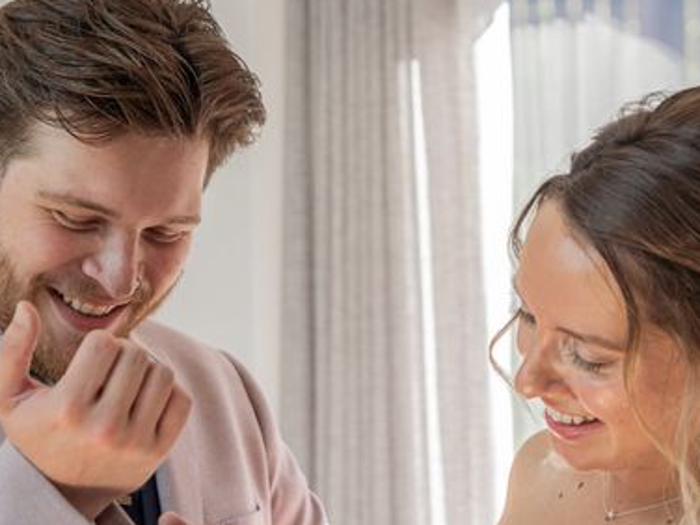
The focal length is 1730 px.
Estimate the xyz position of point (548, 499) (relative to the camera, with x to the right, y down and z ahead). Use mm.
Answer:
(231, 276, 2022)

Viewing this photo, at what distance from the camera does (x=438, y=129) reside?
3564mm

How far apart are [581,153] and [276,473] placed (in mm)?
572

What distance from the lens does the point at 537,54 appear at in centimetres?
354

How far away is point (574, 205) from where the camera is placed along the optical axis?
176 centimetres

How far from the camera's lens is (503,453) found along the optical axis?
353cm

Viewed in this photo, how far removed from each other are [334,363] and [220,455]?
1.68 meters

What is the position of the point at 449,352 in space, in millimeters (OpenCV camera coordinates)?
(203, 184, 3532)

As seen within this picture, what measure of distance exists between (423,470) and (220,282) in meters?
0.61

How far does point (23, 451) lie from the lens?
4.64ft

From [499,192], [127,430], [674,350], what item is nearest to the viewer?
[127,430]

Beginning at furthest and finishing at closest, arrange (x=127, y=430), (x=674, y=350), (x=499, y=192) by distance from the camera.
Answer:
(x=499, y=192), (x=674, y=350), (x=127, y=430)

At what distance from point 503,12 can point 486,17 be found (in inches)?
2.0

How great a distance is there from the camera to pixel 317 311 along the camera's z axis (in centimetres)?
370

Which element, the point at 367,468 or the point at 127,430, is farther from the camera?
the point at 367,468

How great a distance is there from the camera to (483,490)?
3.47 metres

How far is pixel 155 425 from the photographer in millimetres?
1393

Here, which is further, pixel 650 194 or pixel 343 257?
pixel 343 257

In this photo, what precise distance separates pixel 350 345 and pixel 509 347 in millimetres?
334

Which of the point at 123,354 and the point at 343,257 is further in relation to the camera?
the point at 343,257

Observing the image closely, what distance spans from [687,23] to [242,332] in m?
1.13

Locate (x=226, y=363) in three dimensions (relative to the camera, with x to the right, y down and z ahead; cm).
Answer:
(-15, 13, 213)

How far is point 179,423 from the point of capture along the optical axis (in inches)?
55.5
